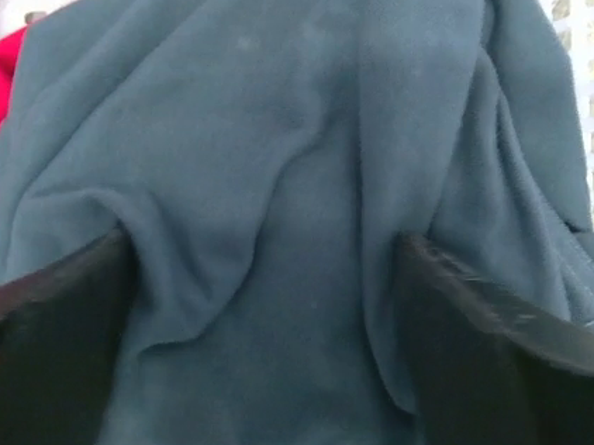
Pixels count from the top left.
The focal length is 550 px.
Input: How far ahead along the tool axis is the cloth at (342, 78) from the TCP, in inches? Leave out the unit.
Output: 1.2
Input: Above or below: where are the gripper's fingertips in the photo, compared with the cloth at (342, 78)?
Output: Below.
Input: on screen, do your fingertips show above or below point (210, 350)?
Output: Above.
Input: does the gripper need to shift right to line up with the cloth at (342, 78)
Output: Yes.
